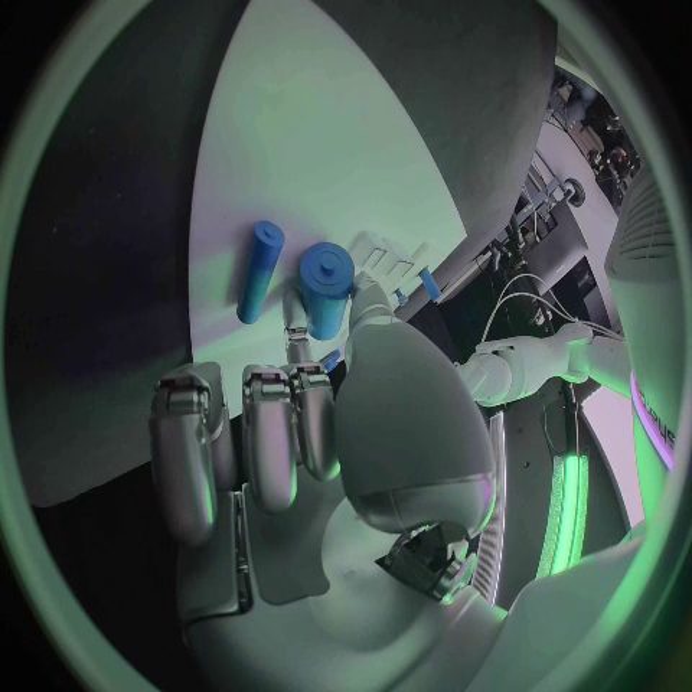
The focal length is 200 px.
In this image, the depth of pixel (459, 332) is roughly 2516mm.
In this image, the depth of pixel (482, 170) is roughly 141mm.
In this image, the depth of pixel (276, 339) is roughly 179mm.
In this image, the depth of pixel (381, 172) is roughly 92mm.
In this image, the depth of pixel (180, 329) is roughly 96mm.
